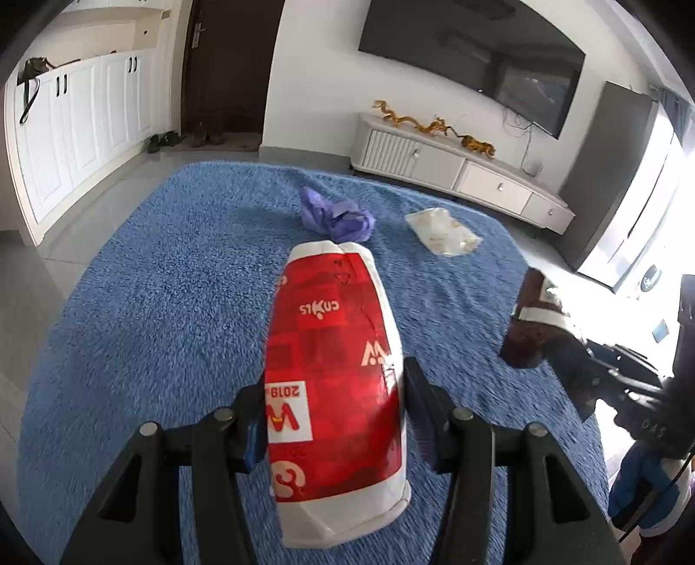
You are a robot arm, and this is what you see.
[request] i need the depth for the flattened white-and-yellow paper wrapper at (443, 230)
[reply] Around 31.0cm.
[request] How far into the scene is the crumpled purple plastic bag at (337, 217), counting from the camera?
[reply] Around 27.2cm.
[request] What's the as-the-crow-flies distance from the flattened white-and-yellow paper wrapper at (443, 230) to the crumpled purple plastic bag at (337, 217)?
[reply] Around 13.7cm.
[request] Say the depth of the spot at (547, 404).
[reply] Around 19.5cm.
